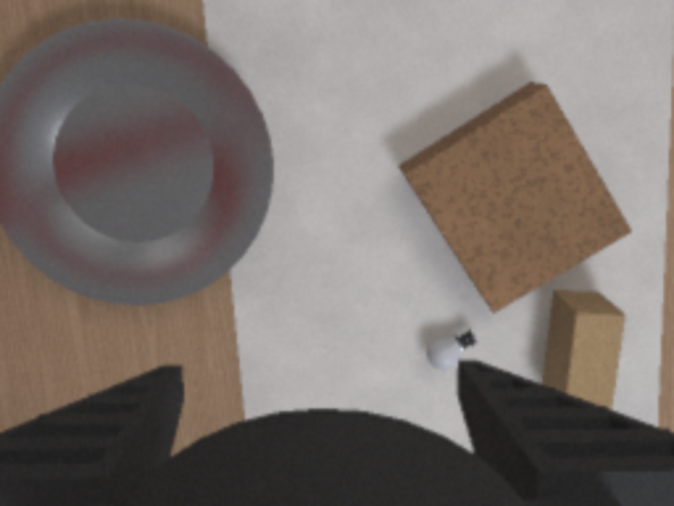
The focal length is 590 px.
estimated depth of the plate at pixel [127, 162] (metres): 0.379
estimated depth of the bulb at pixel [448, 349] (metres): 0.420
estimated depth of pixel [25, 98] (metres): 0.353
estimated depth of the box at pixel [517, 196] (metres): 0.375
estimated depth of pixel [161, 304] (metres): 0.420
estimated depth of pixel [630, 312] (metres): 0.438
